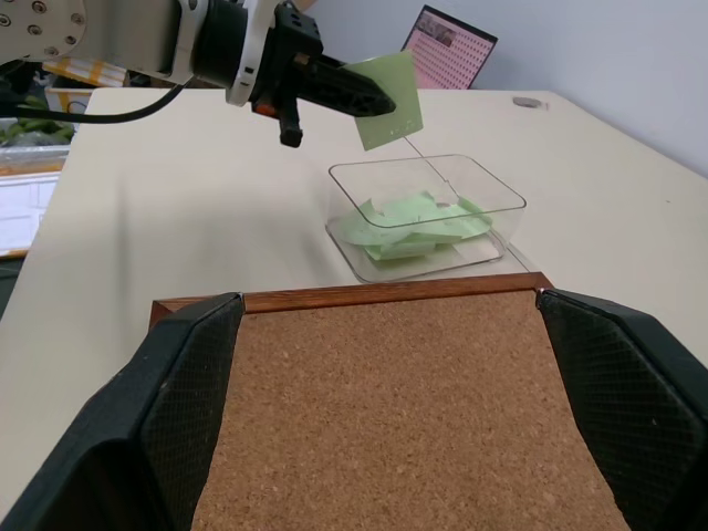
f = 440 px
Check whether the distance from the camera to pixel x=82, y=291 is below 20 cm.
no
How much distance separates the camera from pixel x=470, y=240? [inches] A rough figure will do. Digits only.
16
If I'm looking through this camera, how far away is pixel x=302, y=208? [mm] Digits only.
423
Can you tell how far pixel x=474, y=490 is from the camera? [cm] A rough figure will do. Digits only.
21
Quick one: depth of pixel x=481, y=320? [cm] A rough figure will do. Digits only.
31
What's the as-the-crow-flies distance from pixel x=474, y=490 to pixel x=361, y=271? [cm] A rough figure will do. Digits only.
18
